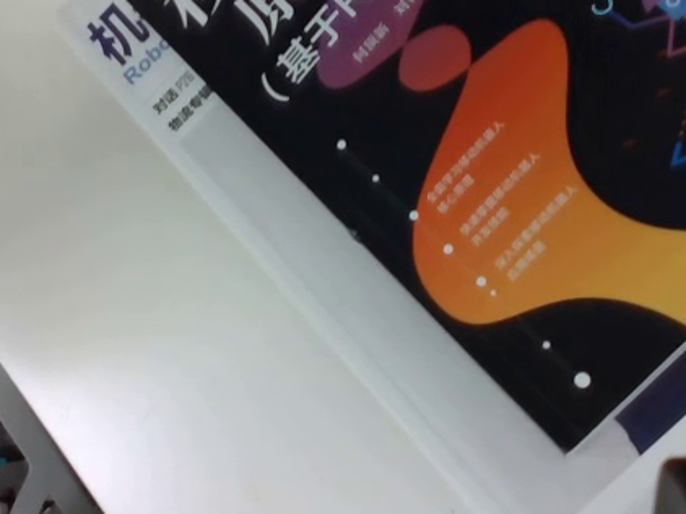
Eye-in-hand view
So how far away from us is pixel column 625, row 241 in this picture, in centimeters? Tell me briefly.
Measured from the camera, pixel column 625, row 241 is 30.2 centimeters away.
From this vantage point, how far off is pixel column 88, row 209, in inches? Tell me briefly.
Pixel column 88, row 209 appears at a camera distance of 16.9 inches.
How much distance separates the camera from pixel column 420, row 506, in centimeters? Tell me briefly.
The z-distance from the camera to pixel column 420, row 506 is 35.7 centimeters.
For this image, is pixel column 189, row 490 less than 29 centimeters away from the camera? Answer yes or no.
No.
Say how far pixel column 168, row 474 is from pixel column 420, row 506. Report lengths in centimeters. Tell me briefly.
The straight-line distance between pixel column 168, row 474 and pixel column 420, row 506 is 10.9 centimeters.
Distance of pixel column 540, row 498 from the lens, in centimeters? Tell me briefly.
Pixel column 540, row 498 sits 31.5 centimeters from the camera.
